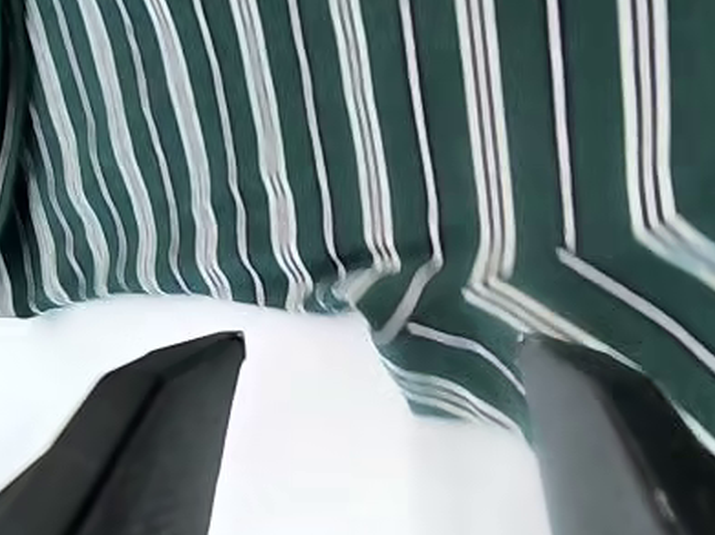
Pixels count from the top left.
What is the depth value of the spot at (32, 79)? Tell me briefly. It's 23.9 centimeters away.
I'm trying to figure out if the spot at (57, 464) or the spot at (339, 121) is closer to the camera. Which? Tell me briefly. The spot at (57, 464) is closer.
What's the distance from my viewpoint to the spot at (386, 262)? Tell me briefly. Depth: 16.5 centimeters.
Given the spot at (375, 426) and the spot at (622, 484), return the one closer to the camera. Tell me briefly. Going with the spot at (622, 484).
